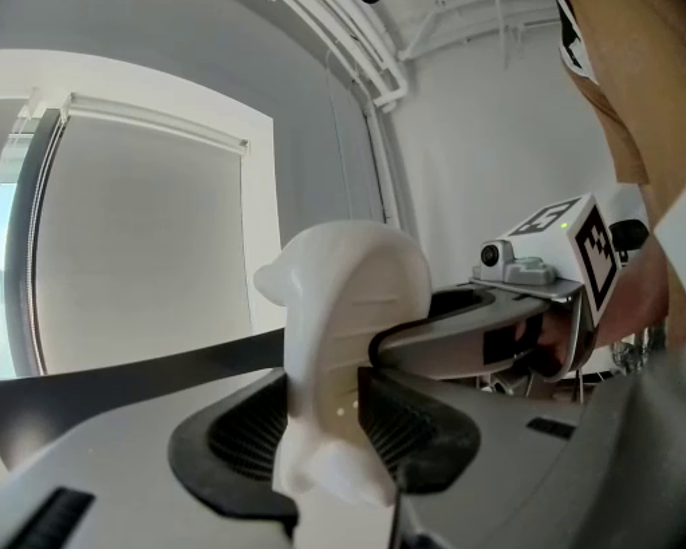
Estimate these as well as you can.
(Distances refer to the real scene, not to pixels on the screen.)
(1) The spot at (232, 111) is how far from the spot at (292, 186)?
Solution: A string stretched from the spot at (292, 186) to the spot at (232, 111) would measure 14.6 inches.
(2) Which one is closer to the lens, the spot at (434, 119) or the spot at (236, 351), in this image?
Solution: In the depth comparison of the spot at (434, 119) and the spot at (236, 351), the closer one is the spot at (236, 351).
(3) Out of the spot at (157, 366) and the spot at (323, 133), which one is the farther away?
Solution: Of the spot at (157, 366) and the spot at (323, 133), the one farther from the camera is the spot at (323, 133).
(4) Report the depth value at the spot at (292, 186).
Solution: In camera coordinates, the spot at (292, 186) has a depth of 28.0 inches.
